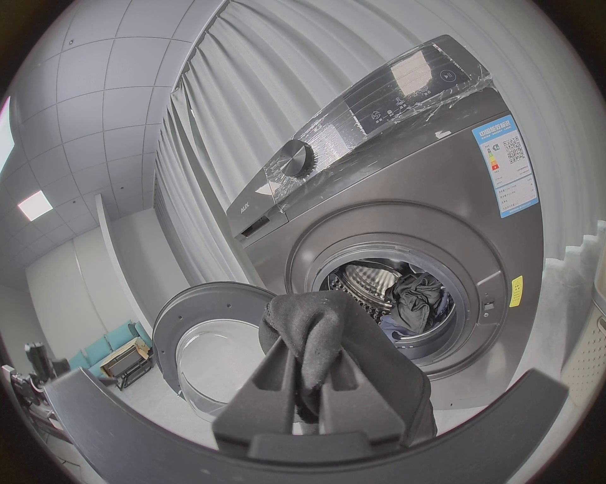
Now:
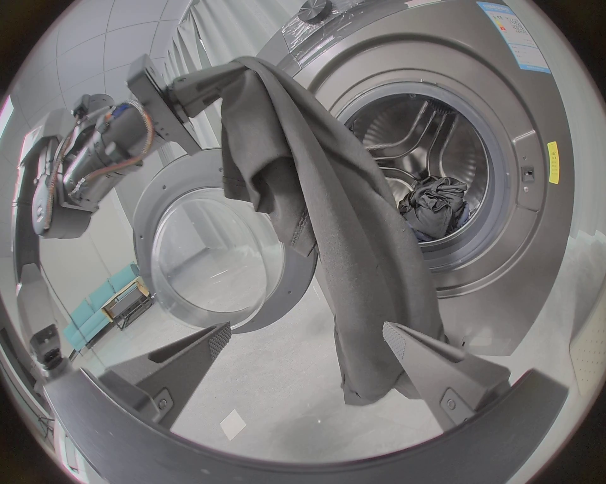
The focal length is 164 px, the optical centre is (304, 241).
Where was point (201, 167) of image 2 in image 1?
[212, 304]
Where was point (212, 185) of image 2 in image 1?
[222, 317]
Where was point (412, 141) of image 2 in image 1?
hidden
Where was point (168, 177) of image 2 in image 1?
[183, 310]
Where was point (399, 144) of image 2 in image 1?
hidden
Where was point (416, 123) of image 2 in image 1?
hidden
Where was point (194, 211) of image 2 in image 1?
[210, 337]
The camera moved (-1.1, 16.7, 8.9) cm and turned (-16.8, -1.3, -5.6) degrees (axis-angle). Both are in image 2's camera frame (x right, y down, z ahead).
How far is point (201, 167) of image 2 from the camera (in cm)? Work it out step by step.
Same point in image 1: (212, 304)
Lens distortion: too large to triangulate
Depth by eye ≈ 27.5 cm
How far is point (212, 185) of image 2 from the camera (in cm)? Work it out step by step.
Same point in image 1: (222, 317)
Lens distortion: too large to triangulate
Depth by eye ≈ 29.0 cm
